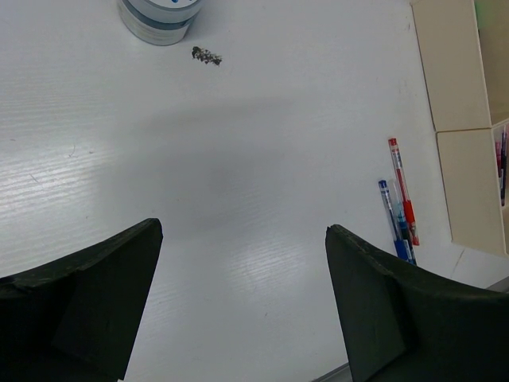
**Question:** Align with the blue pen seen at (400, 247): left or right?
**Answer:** Right, judging by the image.

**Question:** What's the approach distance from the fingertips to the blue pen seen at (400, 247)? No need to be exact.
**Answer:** About 5 inches along the axis.

